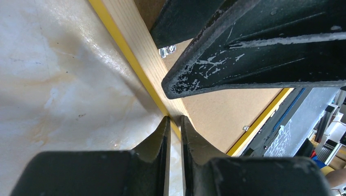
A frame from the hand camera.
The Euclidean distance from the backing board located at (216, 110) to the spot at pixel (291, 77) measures 12.7 centimetres.
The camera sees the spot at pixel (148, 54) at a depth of 10.9 centimetres.
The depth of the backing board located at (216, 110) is 20.0 centimetres.
